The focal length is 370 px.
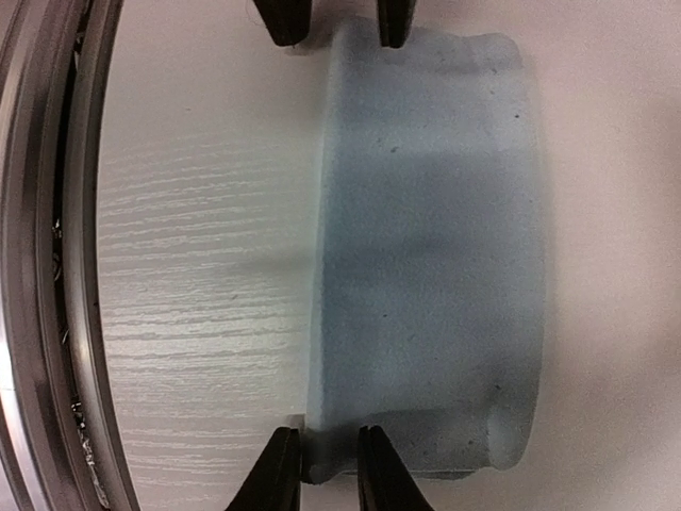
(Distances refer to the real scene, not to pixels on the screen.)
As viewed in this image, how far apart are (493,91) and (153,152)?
11.3cm

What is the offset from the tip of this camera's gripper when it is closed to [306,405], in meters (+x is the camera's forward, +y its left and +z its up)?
(0.004, 0.007, 0.010)

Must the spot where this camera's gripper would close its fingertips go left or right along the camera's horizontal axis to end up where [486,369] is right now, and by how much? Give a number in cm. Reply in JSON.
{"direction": "right", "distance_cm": 4.7}

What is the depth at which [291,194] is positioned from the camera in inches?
4.02

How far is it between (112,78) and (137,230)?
59mm

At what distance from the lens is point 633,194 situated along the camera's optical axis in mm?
108

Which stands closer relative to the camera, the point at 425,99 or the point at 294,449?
the point at 294,449

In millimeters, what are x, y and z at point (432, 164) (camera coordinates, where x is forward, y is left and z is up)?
(105, -30, 28)

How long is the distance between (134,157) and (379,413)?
0.108 metres

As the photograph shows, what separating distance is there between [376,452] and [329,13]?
0.135 meters

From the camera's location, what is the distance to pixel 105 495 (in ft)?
0.301

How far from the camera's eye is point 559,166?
0.107 metres

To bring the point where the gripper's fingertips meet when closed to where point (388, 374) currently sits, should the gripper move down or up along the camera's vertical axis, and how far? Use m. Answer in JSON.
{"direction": "up", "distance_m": 0.019}

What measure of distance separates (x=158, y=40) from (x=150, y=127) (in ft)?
0.118

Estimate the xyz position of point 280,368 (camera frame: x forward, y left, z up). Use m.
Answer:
(0.098, 0.015, -0.031)

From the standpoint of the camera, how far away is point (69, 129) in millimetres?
102

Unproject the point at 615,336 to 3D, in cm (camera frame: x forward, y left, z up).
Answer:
(10.3, -10.2, -2.9)

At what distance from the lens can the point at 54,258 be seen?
0.322 ft

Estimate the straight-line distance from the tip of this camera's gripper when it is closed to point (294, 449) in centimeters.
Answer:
1.2

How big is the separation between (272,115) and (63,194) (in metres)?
0.077

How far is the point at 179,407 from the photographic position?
9.6cm

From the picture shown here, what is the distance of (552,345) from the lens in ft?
0.334

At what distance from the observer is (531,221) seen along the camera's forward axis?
0.344 ft
